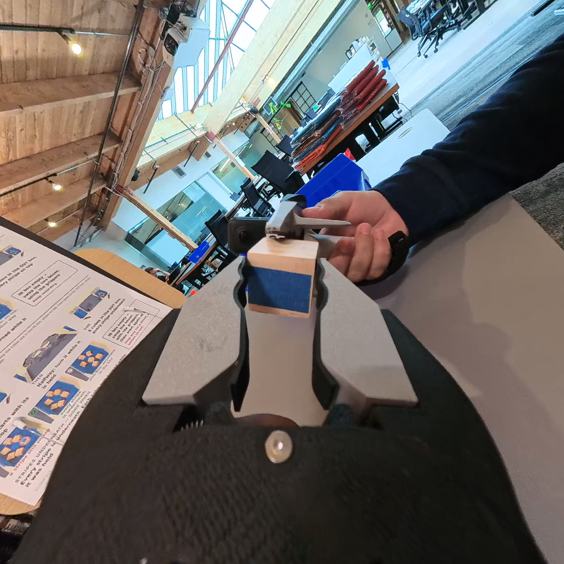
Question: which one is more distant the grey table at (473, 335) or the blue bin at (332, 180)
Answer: blue bin

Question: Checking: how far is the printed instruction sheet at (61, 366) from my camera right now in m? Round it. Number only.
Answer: 0.35

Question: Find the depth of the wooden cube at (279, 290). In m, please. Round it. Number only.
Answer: 0.14

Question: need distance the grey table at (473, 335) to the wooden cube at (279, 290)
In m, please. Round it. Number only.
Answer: 0.16

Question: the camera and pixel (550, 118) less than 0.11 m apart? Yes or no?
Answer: no

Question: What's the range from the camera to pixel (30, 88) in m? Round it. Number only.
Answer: 2.76

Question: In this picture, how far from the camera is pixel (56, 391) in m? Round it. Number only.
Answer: 0.33

